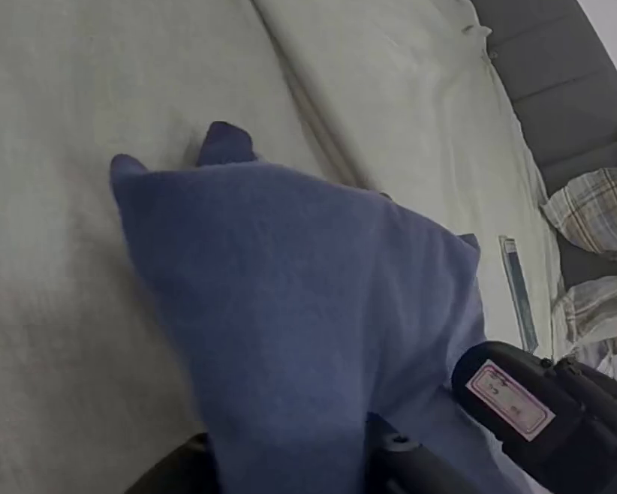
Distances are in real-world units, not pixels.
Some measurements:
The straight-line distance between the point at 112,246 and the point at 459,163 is 40.1 centimetres.
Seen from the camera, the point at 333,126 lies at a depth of 23.3 centimetres.
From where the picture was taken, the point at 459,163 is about 43.6 centimetres away.
